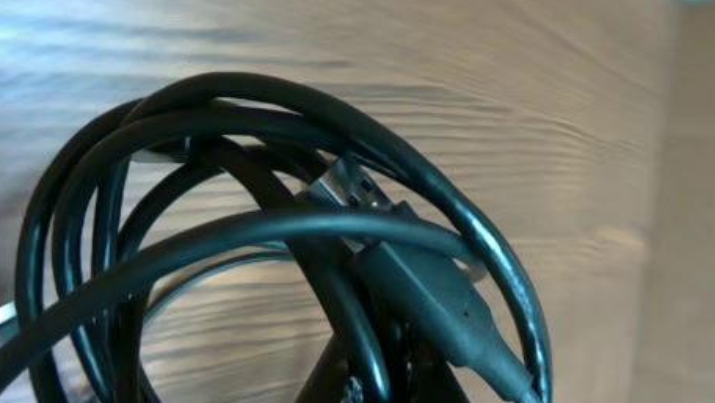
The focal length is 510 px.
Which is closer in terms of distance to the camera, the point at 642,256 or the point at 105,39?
the point at 105,39

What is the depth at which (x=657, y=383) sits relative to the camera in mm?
793

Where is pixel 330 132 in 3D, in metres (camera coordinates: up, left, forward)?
(0.012, 0.005, 0.087)

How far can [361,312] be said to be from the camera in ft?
0.264

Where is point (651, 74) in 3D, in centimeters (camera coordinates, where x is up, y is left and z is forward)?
(18.7, -43.5, 71.1)

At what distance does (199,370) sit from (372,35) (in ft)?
0.701

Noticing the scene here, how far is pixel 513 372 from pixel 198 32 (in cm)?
21.3

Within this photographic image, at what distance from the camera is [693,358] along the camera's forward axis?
2.480ft

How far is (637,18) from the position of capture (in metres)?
0.640

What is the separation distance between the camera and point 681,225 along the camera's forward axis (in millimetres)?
764

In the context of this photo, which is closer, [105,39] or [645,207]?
[105,39]

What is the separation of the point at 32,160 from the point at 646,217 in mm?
814

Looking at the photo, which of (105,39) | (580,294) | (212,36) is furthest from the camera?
(580,294)

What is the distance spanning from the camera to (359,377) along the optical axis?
0.078m

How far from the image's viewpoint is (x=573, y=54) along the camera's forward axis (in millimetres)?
517

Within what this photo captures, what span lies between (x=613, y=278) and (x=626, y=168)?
6.10 inches

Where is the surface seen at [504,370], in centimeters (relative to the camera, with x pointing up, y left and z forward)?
(-2.7, -2.4, 8.2)

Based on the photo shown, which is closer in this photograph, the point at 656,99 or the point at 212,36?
the point at 212,36

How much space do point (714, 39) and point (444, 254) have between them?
0.874 meters

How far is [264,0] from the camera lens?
0.850 ft

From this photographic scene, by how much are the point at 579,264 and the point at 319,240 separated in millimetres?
592

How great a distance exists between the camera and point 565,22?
0.496 m

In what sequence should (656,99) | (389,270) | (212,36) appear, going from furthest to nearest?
(656,99), (212,36), (389,270)
